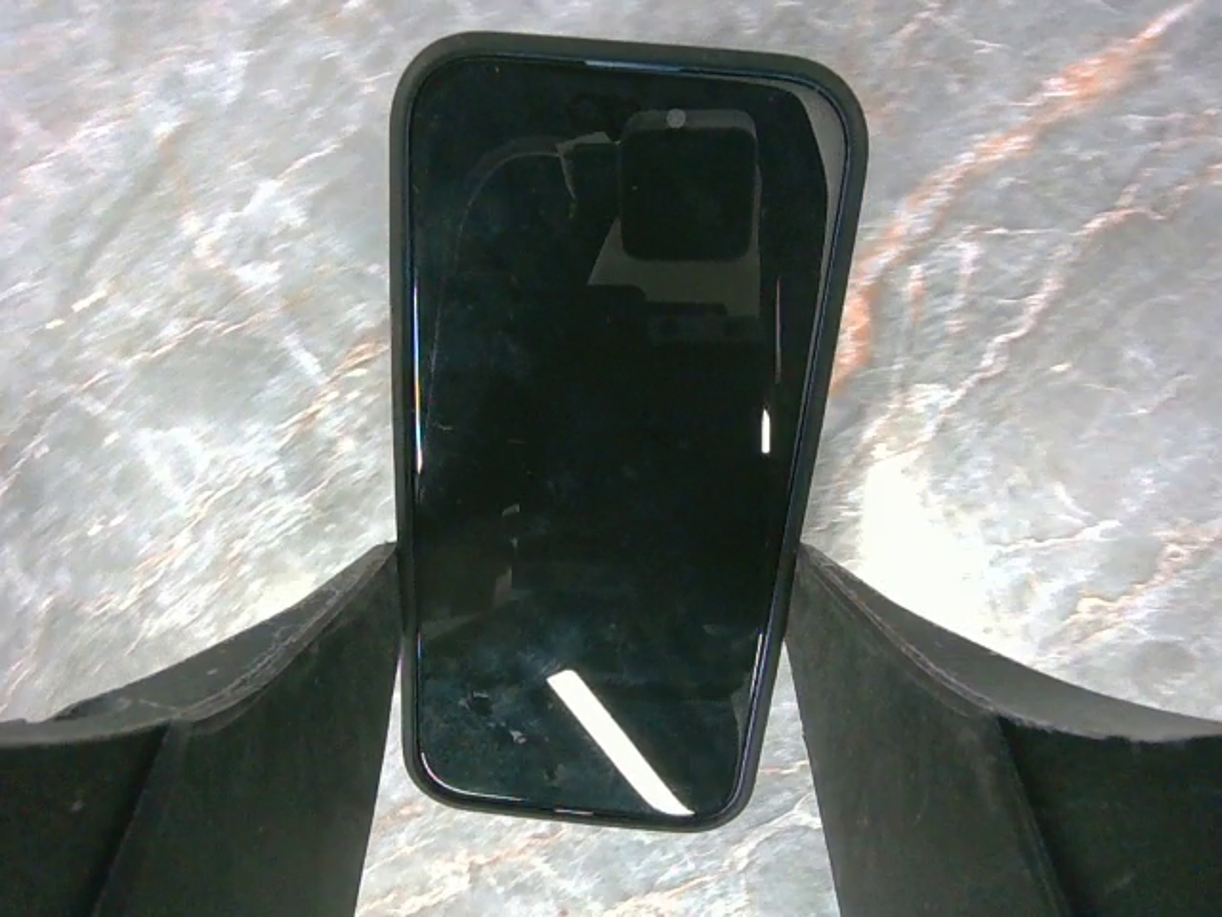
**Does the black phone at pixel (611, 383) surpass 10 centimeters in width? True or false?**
False.

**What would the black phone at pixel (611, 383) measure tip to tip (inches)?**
Approximately 5.8 inches.

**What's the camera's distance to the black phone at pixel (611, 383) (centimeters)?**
Approximately 12.8 centimeters.

